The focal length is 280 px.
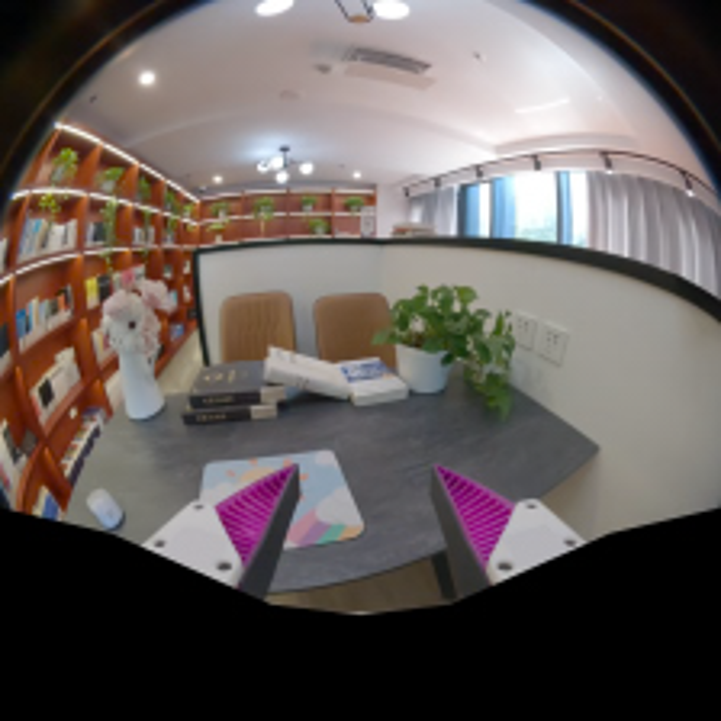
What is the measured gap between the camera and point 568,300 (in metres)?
0.544

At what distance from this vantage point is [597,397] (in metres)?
0.479

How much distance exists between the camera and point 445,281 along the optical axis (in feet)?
3.500

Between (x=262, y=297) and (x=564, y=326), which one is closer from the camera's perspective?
(x=564, y=326)

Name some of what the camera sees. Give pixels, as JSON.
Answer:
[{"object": "small pale rounded mouse", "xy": [98, 506]}]

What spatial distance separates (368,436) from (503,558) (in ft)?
1.685

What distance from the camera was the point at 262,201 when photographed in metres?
3.875

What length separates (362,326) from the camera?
1.353 meters

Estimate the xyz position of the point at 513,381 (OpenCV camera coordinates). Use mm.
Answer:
(466, 66, 773)

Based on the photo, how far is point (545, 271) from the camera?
0.599 metres

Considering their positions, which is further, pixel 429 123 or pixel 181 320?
pixel 181 320

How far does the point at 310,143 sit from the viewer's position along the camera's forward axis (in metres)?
2.268

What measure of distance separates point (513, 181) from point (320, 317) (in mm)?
2840

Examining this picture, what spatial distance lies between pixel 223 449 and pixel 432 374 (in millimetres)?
523

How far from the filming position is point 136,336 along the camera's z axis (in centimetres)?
46.7

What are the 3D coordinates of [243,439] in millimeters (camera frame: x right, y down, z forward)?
(-248, 167, 537)

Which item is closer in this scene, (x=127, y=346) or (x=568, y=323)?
(x=127, y=346)

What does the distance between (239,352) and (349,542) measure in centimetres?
127.7
